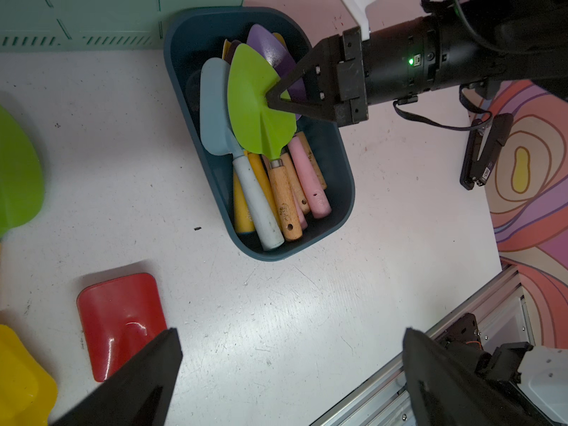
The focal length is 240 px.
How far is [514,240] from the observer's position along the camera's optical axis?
548mm

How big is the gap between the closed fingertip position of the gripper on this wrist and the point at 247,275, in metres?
0.211

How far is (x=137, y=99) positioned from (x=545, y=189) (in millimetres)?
736

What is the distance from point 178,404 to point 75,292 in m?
0.153

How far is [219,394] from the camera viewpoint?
0.282 m

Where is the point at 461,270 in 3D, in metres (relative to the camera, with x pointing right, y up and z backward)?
(0.358, -0.108, -0.472)

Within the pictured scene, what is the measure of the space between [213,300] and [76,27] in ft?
0.910

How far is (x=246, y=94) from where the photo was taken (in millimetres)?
246

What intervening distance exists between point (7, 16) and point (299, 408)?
472 mm

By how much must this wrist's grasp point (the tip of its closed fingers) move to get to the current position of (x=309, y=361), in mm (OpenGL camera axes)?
(33, -142, -234)

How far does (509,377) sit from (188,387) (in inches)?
15.58

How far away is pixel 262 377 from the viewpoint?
30.3 cm

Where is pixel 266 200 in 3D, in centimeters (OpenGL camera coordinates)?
(-2.0, 1.3, -27.3)

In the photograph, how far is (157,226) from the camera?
264mm

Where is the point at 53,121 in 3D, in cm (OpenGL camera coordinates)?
(-22.1, 8.2, -23.2)

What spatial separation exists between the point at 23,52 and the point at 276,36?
0.246m

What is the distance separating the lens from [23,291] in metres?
0.220

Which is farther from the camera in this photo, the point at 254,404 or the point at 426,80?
the point at 254,404

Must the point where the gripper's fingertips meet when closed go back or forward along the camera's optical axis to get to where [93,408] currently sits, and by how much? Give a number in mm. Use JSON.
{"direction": "back", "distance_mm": 35}

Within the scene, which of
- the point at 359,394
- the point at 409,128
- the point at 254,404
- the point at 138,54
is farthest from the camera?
the point at 409,128

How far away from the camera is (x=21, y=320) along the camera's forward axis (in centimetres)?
21.9

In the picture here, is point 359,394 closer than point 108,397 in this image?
No

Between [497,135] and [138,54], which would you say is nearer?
[138,54]

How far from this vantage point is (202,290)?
10.99 inches

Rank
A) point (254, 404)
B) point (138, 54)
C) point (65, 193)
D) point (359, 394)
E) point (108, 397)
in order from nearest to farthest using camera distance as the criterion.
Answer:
point (108, 397) → point (65, 193) → point (138, 54) → point (254, 404) → point (359, 394)

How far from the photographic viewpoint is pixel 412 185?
1.406 feet

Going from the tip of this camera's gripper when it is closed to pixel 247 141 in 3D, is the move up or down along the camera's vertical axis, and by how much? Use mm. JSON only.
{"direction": "up", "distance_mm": 122}
